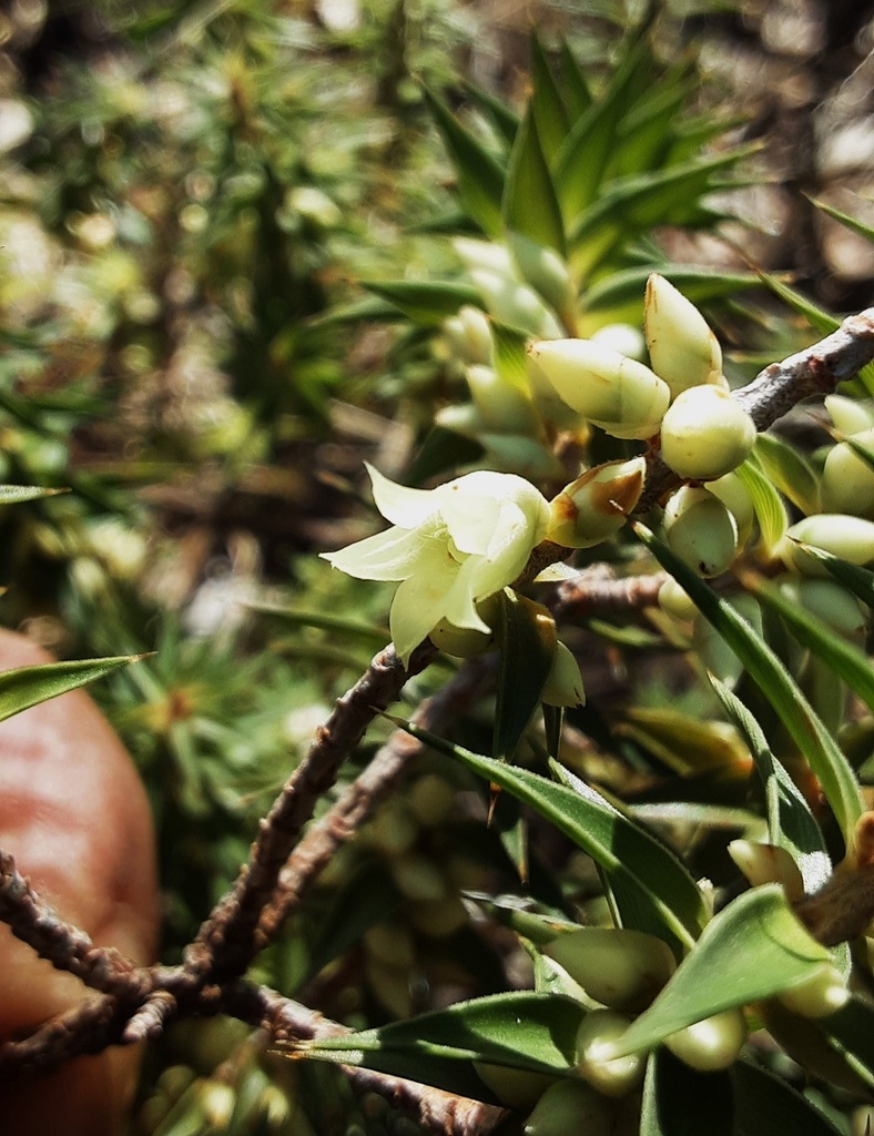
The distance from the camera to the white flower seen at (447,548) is 4 in.
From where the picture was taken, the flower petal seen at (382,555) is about 4 in away.
